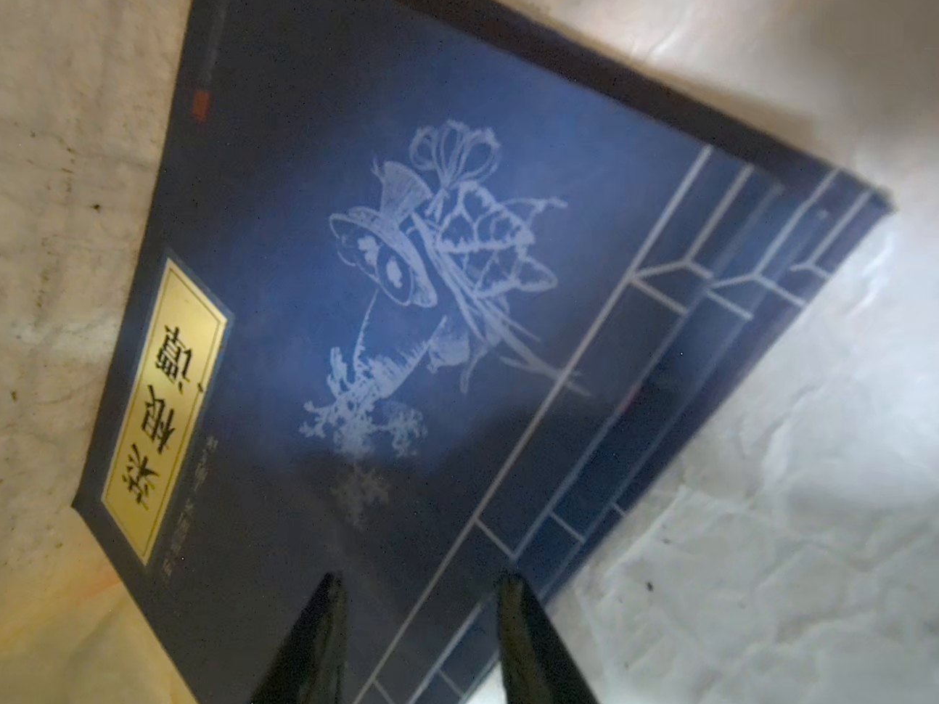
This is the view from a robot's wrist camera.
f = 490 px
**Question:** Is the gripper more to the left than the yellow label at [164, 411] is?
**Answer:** nope

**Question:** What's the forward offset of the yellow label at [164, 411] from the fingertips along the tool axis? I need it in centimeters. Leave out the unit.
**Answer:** 6.8

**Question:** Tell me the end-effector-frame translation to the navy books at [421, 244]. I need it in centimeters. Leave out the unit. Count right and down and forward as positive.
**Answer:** -0.2, -5.6, 4.1

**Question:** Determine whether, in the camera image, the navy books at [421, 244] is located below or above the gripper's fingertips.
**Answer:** above

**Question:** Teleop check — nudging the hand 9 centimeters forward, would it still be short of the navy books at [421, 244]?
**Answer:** nope

